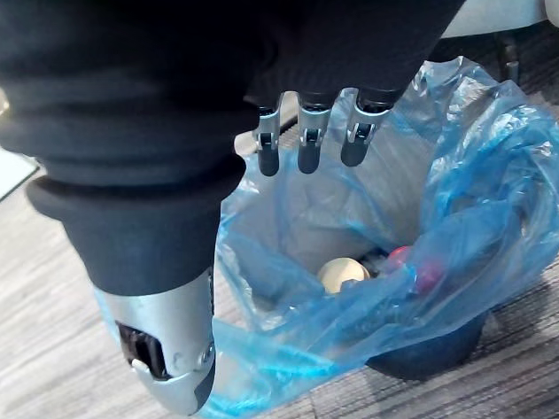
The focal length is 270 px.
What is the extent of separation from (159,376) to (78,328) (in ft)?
2.897

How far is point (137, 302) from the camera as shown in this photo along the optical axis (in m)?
0.067

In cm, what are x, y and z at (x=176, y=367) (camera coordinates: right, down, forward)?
(-3.2, 5.0, 8.1)

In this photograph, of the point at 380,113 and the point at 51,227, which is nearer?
the point at 380,113

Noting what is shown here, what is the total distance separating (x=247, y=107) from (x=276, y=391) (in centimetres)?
19.2

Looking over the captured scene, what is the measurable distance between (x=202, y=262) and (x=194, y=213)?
2.0 centimetres

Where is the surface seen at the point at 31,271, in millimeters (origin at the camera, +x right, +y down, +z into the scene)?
(-1010, 252, 1041)

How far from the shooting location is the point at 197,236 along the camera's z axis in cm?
6.3

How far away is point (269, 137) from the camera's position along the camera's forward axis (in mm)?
153

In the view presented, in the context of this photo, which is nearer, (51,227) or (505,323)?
(505,323)

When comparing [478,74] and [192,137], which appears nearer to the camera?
[192,137]

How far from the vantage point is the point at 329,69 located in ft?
0.204

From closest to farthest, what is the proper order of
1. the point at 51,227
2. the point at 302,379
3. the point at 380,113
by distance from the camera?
the point at 380,113 → the point at 302,379 → the point at 51,227

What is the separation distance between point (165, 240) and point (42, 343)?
104.3 cm

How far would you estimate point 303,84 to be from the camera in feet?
0.214

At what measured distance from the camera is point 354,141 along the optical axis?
0.152 meters

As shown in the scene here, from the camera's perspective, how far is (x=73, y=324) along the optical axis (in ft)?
2.431

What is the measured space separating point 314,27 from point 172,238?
5.1 cm

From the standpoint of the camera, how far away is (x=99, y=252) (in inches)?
2.29

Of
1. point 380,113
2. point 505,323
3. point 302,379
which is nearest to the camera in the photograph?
point 380,113

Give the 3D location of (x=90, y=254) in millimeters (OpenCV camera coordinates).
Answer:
(-43, 10, 59)

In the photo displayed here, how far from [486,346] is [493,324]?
29mm

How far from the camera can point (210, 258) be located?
74 millimetres
